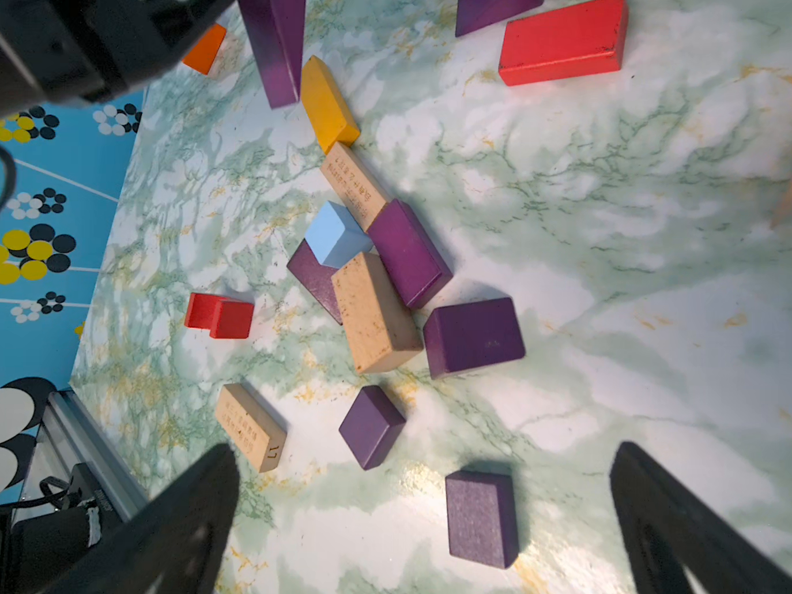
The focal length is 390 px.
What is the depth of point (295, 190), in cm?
32.0
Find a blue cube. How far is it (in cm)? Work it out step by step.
Position in the image: (336, 239)
Edge pixels: (313, 252), (355, 220)
Apparent size = sqrt((355 - 313)^2 + (252 - 220)^2) = 53 px
Actual size: about 3.3 cm
Depth = focal length * actual size / apparent size = 390 * 3.3 / 53 = 24.3 cm
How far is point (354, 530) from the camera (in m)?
0.226
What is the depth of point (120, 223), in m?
0.549
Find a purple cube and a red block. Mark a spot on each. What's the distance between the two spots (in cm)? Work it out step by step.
Purple cube: at (370, 428), depth: about 21.6 cm
Red block: at (562, 44), depth: about 19.4 cm
Difference across the image: about 21.4 cm
Depth difference = 21.6 - 19.4 = 2.2 cm
Straight-line distance = sqrt(difference across the image^2 + depth difference^2) = sqrt(21.4^2 + 2.2^2) = 21.5 cm
